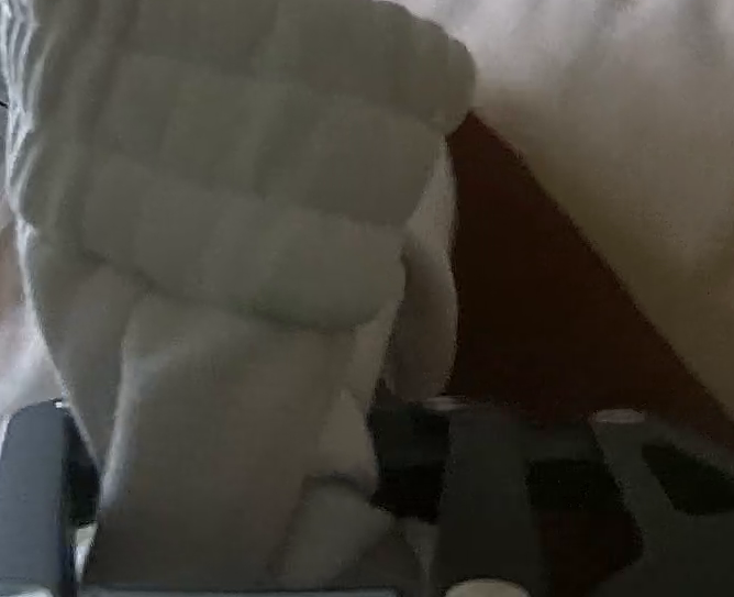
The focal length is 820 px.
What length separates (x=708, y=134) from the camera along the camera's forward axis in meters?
0.19

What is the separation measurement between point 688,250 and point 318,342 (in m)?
0.12

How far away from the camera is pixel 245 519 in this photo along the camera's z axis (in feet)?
0.29

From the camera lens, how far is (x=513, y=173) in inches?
9.52

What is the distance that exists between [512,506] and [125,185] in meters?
0.05

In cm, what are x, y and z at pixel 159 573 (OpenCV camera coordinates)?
(-2.3, 3.2, 8.9)

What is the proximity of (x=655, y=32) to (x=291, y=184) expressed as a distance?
169 millimetres

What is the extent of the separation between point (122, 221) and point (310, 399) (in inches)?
1.11

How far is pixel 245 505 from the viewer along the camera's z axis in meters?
0.09

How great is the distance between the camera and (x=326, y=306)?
0.09 m

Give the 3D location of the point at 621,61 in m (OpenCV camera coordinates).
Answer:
(0.074, -0.065, 0.221)

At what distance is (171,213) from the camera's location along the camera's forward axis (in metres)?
0.09

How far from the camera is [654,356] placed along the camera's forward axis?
0.593ft

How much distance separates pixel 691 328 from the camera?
17.6 centimetres

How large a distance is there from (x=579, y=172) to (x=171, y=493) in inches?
6.47

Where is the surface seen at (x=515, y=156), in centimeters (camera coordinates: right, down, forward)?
(4.5, -4.2, 24.3)

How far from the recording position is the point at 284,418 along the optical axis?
0.09m
